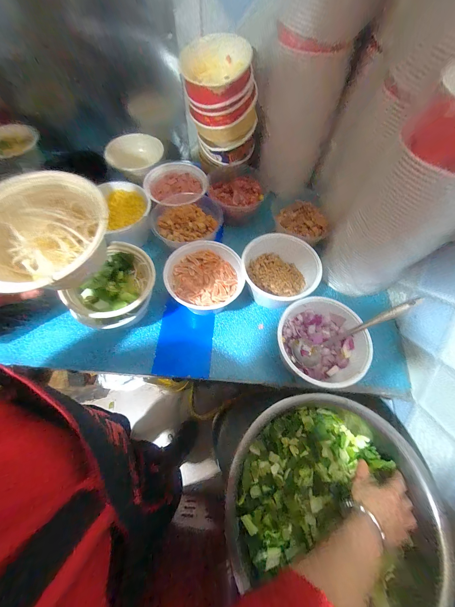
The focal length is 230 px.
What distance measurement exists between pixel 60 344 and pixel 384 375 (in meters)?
0.707

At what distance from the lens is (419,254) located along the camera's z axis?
0.415 meters

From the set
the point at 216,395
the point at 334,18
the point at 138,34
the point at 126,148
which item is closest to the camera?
the point at 334,18

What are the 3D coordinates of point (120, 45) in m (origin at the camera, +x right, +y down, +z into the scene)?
(-0.254, -0.610, 0.537)

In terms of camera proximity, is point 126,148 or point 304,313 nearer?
point 304,313

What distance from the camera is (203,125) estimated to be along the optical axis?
569 mm

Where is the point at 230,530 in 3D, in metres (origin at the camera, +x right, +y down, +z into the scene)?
(0.005, 0.388, 0.388)

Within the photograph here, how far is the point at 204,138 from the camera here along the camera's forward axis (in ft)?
1.938

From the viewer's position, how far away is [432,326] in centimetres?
45.5

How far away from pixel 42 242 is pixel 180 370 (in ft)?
1.069

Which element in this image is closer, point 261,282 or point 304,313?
point 304,313

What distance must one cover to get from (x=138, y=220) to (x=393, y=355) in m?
0.670

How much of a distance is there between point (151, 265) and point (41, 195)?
20.7 centimetres

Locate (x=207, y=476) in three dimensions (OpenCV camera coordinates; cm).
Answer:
(-9.1, 78.8, 103.2)

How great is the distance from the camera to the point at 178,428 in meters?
1.099

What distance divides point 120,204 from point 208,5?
0.520m

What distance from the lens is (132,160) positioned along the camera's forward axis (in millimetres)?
772

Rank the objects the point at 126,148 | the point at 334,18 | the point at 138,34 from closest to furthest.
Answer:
the point at 334,18, the point at 138,34, the point at 126,148

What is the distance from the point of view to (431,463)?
1.408 feet

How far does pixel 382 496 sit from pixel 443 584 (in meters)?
0.138

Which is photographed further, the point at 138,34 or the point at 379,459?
the point at 138,34

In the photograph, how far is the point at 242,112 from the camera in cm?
55.6

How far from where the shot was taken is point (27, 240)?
0.265 m
